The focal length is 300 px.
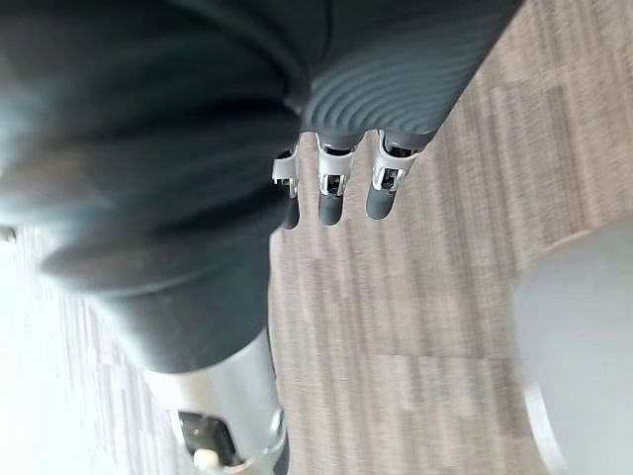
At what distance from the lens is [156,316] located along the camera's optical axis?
0.06m

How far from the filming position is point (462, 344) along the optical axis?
0.53 meters

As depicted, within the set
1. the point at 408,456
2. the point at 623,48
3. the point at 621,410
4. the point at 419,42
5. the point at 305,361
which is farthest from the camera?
the point at 305,361

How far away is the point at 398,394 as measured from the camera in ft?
1.93

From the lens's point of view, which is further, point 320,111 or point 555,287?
point 555,287

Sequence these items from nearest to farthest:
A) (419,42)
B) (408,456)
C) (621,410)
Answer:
(419,42) < (621,410) < (408,456)

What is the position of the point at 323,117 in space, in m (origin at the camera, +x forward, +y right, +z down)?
(0.084, 0.004, -0.037)

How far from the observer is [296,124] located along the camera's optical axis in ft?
0.21

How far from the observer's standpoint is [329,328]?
66.8 centimetres

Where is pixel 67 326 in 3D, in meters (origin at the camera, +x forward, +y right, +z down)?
(1.454, -1.184, 0.370)

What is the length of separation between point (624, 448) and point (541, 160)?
1.641 ft

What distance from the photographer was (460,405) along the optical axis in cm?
52.7

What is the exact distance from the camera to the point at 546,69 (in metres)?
0.46

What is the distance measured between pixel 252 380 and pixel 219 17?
0.07 meters

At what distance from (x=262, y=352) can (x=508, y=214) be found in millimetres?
542

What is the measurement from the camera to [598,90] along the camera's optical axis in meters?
0.43

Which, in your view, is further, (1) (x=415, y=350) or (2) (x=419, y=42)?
(1) (x=415, y=350)

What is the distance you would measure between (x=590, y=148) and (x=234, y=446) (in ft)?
1.95

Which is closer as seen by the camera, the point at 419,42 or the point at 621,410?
the point at 419,42

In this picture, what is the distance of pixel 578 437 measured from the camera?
0.10 meters

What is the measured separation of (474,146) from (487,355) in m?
0.36

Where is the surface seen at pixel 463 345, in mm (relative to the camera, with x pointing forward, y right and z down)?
(525, 269, 167)

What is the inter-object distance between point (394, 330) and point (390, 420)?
0.18 m
